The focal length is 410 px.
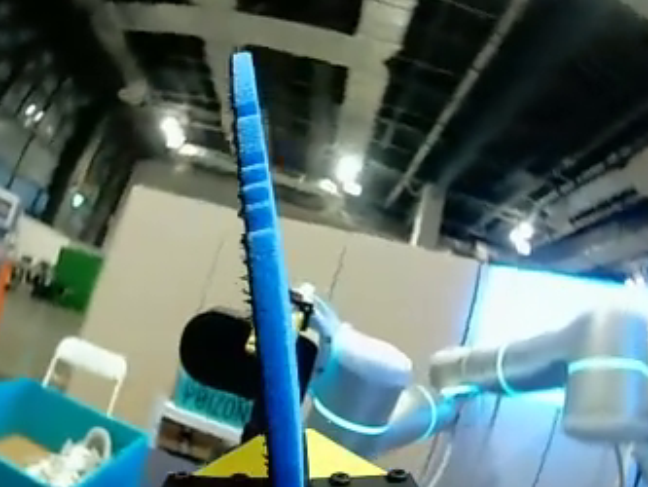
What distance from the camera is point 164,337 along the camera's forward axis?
2.440 metres

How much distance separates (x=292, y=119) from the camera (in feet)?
23.602

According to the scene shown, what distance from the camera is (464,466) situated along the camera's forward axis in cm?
199.5

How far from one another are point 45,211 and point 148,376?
6.456 meters

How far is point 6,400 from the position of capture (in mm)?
582

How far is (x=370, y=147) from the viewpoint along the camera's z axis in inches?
290.27

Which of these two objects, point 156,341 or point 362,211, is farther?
point 362,211

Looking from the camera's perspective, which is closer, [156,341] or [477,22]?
[156,341]

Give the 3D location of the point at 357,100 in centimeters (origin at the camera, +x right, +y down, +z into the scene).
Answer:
(53.9, -226.1, 622.7)

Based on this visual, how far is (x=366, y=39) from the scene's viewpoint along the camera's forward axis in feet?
16.862

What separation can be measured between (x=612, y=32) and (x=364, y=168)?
16.786 ft

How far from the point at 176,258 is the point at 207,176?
17.532ft

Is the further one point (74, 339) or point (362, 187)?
point (362, 187)

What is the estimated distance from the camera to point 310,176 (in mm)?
7722

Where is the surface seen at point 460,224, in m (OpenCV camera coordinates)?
(2.652, -0.383, 7.719)

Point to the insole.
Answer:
(263, 267)

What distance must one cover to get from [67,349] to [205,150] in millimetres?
6271

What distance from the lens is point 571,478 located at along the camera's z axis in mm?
1962
